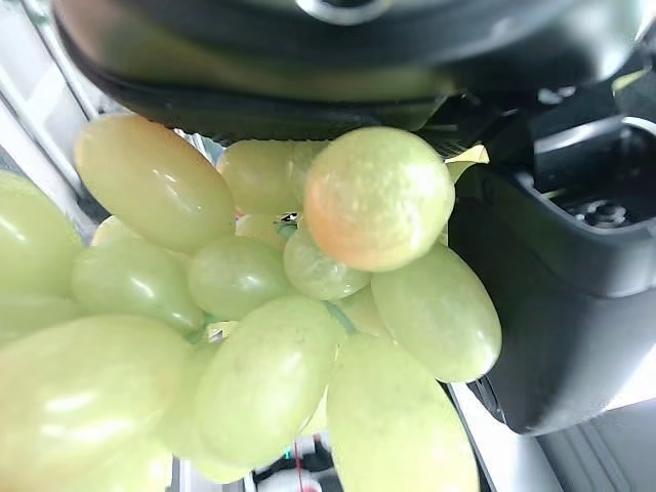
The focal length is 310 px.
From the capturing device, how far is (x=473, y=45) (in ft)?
0.142

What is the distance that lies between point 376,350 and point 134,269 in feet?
0.172

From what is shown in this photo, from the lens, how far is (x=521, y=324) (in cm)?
7.3

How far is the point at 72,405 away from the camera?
0.127ft

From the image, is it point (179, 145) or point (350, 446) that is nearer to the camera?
point (350, 446)

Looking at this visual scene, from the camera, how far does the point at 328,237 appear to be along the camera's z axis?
0.062m

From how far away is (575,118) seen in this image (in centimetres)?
5.6

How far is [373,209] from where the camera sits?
0.058 metres

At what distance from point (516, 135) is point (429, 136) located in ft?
0.055

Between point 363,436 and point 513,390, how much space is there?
53 millimetres

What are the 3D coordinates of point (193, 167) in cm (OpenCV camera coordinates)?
(-3.4, -1.9, 6.9)

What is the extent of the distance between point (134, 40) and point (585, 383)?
0.105 meters

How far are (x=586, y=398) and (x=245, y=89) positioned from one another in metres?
0.094

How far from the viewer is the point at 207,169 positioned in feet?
0.238

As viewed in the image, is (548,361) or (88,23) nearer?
(88,23)

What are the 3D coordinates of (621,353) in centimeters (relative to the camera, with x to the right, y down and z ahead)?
(5.5, 2.0, 6.3)

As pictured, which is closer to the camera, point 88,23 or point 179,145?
point 88,23

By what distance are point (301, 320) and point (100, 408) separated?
1.31 inches

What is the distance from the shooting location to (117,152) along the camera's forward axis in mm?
65

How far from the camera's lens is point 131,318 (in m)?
0.057

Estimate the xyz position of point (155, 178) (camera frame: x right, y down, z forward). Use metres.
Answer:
(-0.040, -0.016, 0.065)
